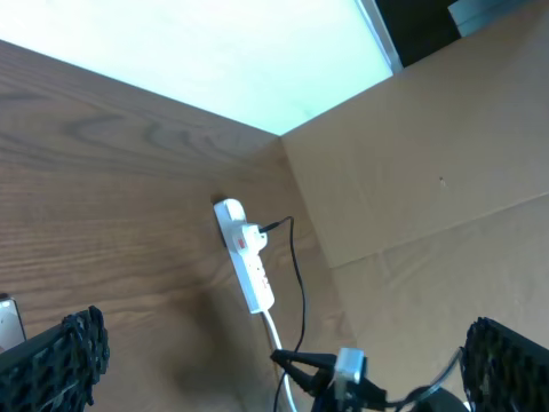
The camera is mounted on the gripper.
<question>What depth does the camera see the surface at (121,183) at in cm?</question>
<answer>50.6</answer>
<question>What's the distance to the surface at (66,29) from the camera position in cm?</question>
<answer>45.1</answer>
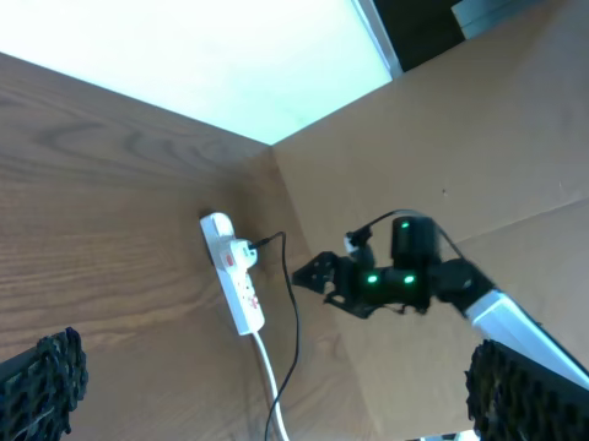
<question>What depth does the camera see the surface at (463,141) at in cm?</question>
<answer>88.6</answer>
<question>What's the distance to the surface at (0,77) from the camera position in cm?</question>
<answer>41.8</answer>
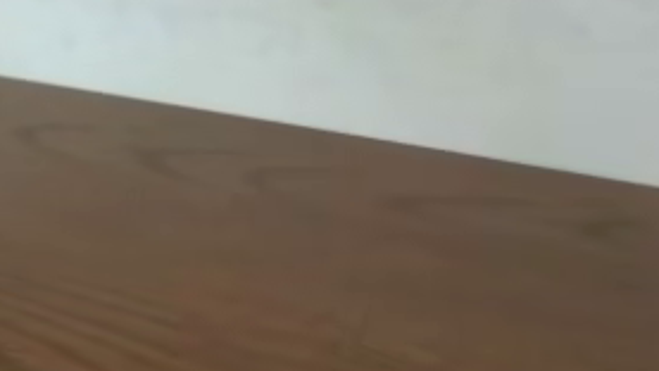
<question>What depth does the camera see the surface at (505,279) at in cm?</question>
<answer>44.1</answer>
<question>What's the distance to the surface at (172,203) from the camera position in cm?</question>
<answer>50.5</answer>
